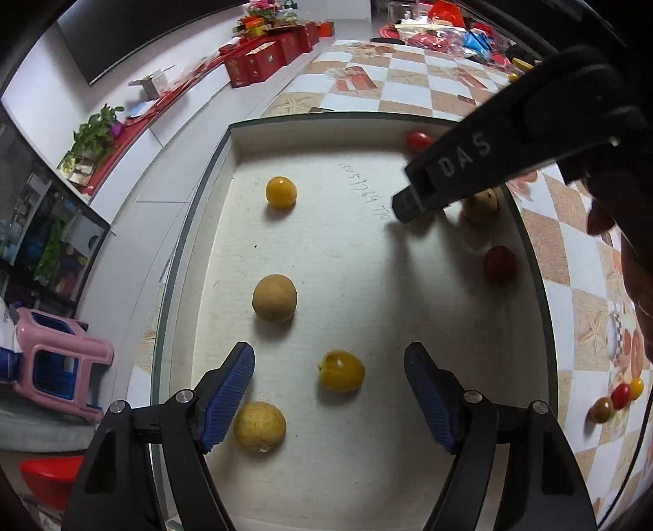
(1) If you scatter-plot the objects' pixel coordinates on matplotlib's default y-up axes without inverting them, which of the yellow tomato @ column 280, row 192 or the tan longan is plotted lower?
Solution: The yellow tomato.
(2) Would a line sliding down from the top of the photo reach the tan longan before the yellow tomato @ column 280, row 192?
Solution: No.
